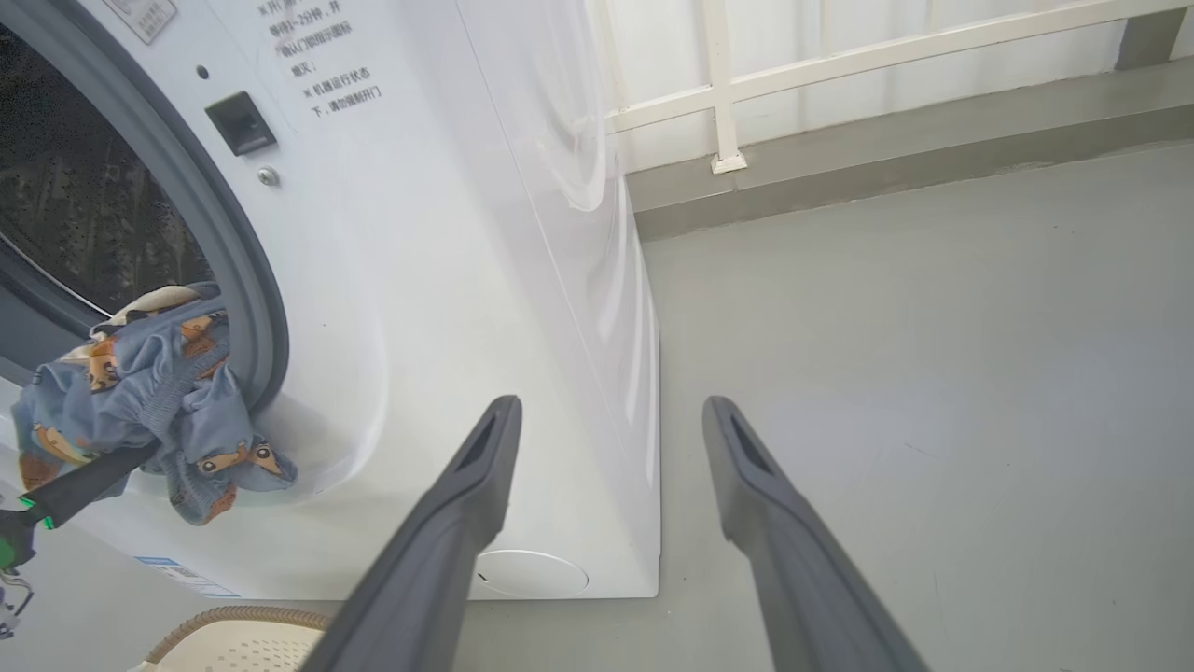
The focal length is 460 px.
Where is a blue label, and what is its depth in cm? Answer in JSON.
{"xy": [177, 571], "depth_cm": 48.4}
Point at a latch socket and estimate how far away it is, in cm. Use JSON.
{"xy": [242, 122], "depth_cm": 18.2}
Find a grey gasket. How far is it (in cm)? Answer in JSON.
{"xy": [243, 281], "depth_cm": 23.4}
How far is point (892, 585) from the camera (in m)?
0.38
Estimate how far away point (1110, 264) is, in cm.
59.5
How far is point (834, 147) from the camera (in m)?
0.91
